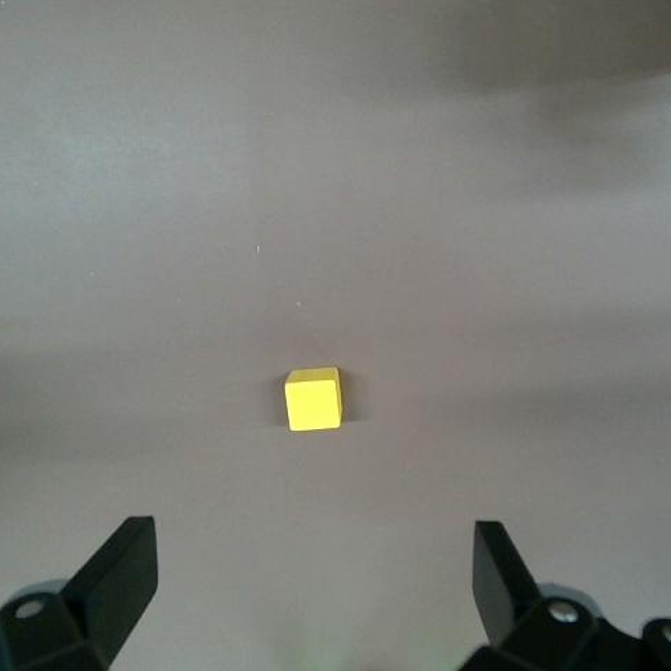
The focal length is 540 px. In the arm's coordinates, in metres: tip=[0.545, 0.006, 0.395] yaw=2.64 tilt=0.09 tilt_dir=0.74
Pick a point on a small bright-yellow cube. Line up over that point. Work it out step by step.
Small bright-yellow cube: at (311, 387)
Going straight down, the gripper lands at: (351, 320)
Offset right in the image ~ -0.038 m
Offset up in the image ~ -0.056 m
Image right, in the arm's axes = (cos(yaw), sin(yaw)) = (cos(2.64), sin(2.64)) = (-0.877, 0.481)
Image up, in the arm's axes = (-sin(yaw), cos(yaw)) = (-0.481, -0.877)
Move = offset right * image right + offset up * image up = -0.038 * (-0.877, 0.481) + (-0.056) * (-0.481, -0.877) = (0.060, 0.031) m
Target = tip + move = (0.545, 0.006) + (0.060, 0.031) = (0.605, 0.037) m
Length of the move = sqrt(0.060**2 + 0.031**2) = 0.068 m
Lined up already (within 0.02 m)? 0.068 >= 0.02, so no
